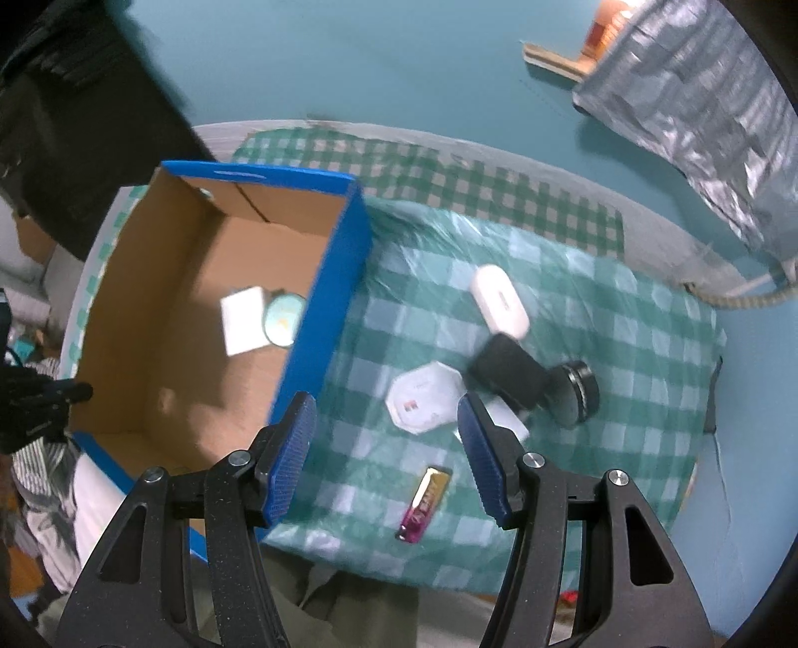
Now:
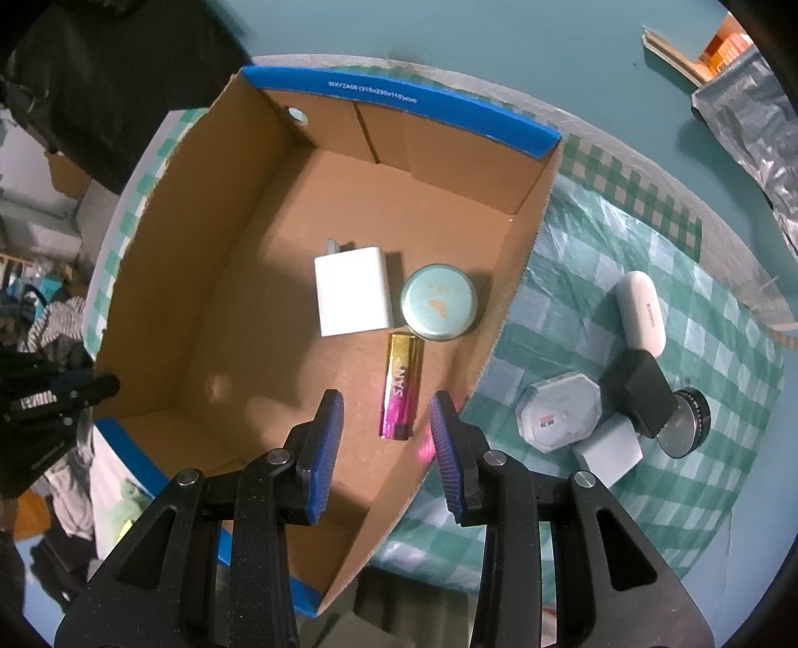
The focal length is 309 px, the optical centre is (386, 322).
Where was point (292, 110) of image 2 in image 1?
[202, 190]
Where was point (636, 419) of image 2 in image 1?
[505, 395]
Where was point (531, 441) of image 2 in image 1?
[400, 425]
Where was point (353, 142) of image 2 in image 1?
[246, 209]
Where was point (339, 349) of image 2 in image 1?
[246, 364]
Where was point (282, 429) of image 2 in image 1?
[214, 430]
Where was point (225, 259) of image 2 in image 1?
[166, 308]
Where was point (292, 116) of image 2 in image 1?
[204, 194]
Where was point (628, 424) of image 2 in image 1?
[500, 401]
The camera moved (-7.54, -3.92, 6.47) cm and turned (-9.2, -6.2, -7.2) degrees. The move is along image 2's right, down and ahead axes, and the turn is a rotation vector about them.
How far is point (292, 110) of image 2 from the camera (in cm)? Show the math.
In image 1: (202, 190)
Lens distortion: too large to triangulate
Depth ≈ 20.1 cm
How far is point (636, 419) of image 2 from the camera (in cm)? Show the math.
In image 1: (505, 395)
Lens distortion: too large to triangulate
Depth ≈ 17.0 cm
